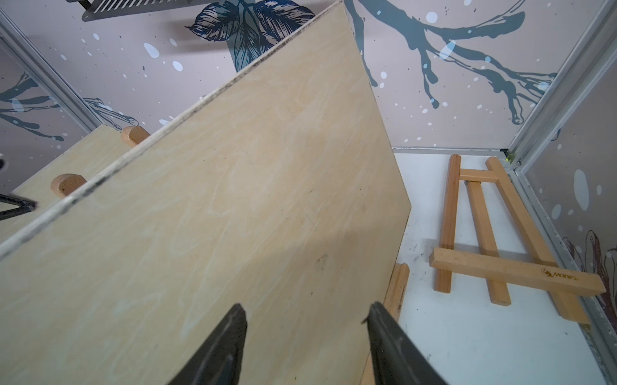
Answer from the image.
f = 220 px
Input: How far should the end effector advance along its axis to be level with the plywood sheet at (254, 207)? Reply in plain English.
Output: The forward distance from the fingertips along the gripper's pointing direction to the plywood sheet at (254, 207) is 60mm.
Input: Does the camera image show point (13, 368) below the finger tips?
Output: Yes.
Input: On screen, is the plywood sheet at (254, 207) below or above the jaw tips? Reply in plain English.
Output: In the image, the plywood sheet at (254, 207) is above the jaw tips.
